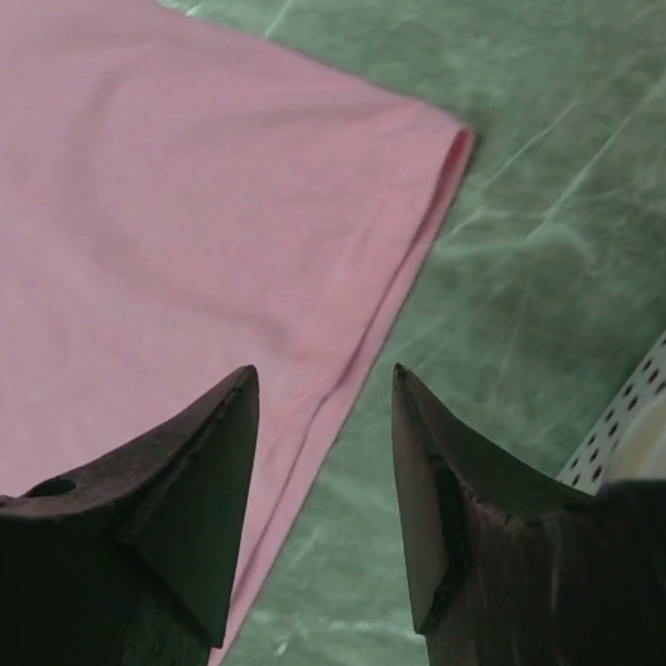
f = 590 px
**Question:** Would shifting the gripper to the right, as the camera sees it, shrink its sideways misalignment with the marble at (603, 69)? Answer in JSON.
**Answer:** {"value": "yes"}

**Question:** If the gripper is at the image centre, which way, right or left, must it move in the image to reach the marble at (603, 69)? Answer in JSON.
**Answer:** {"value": "right"}

